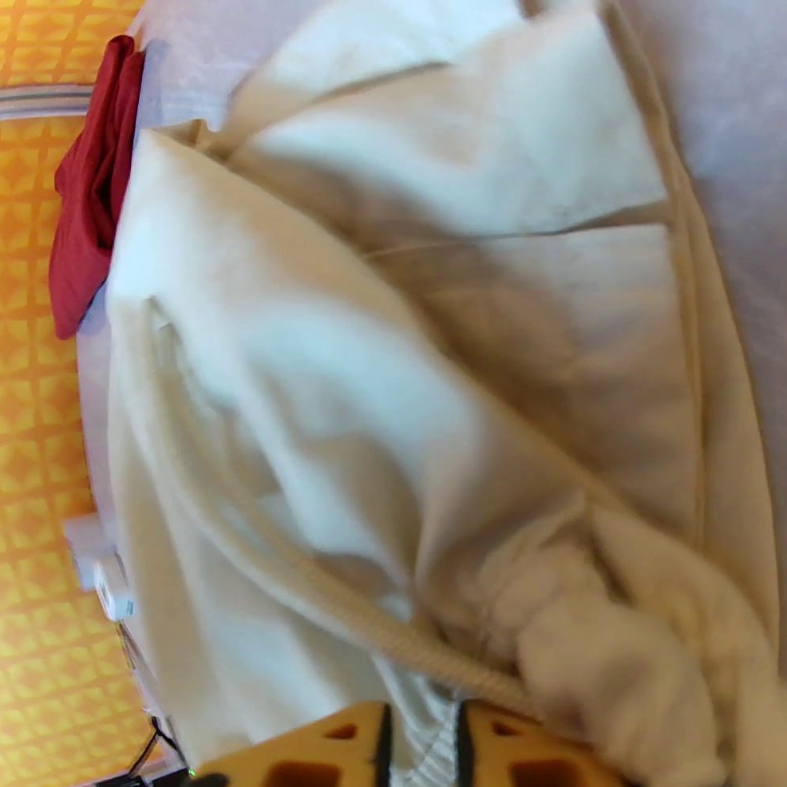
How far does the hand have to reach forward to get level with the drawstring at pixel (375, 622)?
0.8 cm
